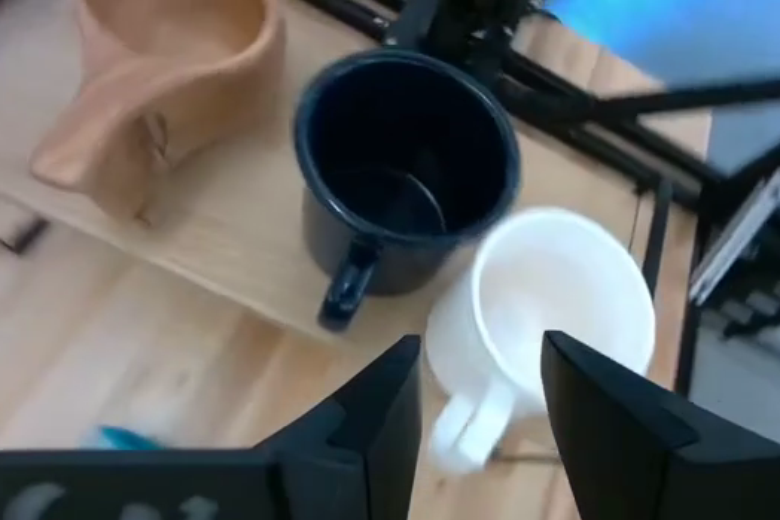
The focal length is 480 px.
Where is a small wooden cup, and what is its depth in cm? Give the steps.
Pixel: (182, 61)
Opposite edges: (83, 74), (247, 122)
Span in pixels = √((247 - 83)² + (122 - 74)²) = 171 px
Actual span ≈ 8.2 cm
Distance from the camera = focal length × actual span / span in pixels = 480 × 8.2 / 171 = 23.0 cm
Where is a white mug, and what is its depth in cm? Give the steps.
Pixel: (552, 279)
Opposite edges: (436, 376), (633, 261)
Span in pixels = √((633 - 436)² + (376 - 261)²) = 228 px
Actual span ≈ 10.6 cm
Distance from the camera = focal length × actual span / span in pixels = 480 × 10.6 / 228 = 22.3 cm
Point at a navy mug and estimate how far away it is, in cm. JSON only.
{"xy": [404, 131], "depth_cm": 26.5}
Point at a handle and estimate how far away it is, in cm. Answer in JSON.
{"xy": [350, 280], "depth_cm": 20.2}
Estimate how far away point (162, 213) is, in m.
0.252
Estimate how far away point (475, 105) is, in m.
0.235
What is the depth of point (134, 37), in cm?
23.5
